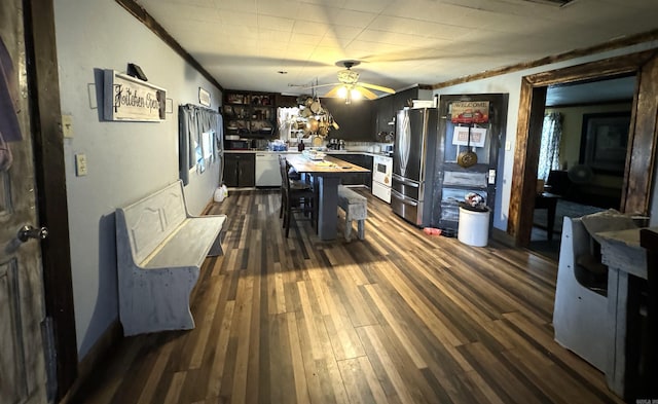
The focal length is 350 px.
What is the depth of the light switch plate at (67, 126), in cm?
167.2
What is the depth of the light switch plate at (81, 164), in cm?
178.4
